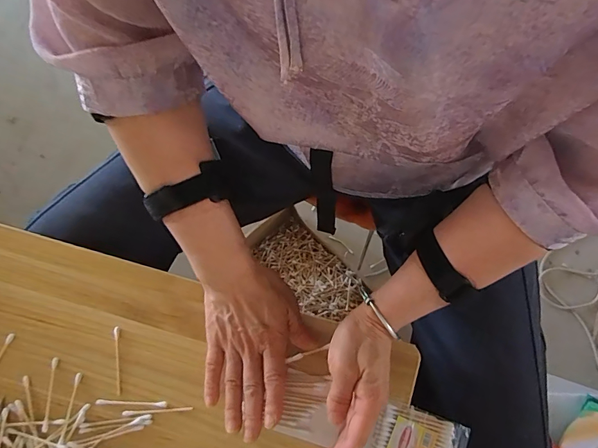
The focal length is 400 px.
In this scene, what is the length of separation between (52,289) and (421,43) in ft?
1.459

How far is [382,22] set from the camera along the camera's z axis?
0.614 ft

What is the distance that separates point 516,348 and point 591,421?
0.487m

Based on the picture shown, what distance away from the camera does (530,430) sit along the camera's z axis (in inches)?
15.41

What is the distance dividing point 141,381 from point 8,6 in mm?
1230

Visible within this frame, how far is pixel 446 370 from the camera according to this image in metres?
0.435

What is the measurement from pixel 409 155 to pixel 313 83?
88 millimetres

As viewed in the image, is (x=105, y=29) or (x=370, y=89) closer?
(x=370, y=89)

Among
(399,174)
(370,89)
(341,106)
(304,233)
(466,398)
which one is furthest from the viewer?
(304,233)

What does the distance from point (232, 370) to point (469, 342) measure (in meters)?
0.265

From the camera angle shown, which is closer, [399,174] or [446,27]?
[446,27]

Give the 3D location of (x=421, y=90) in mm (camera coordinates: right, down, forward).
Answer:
(67, -71, 216)

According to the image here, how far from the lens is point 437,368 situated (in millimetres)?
437

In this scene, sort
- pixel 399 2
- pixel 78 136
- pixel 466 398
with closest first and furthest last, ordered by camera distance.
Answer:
pixel 399 2, pixel 466 398, pixel 78 136

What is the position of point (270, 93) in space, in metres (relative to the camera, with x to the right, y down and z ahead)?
(-0.018, -0.092, 0.298)

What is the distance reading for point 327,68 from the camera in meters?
0.245

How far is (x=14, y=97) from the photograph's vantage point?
3.678ft

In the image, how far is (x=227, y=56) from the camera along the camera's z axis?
0.902ft

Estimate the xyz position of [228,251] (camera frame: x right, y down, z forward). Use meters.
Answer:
(-0.062, 0.027, 0.374)

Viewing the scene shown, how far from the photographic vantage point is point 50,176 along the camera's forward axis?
1058 millimetres

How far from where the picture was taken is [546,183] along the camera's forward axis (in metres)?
0.273

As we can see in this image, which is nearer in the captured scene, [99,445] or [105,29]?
[105,29]

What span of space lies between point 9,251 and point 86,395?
19.0 centimetres
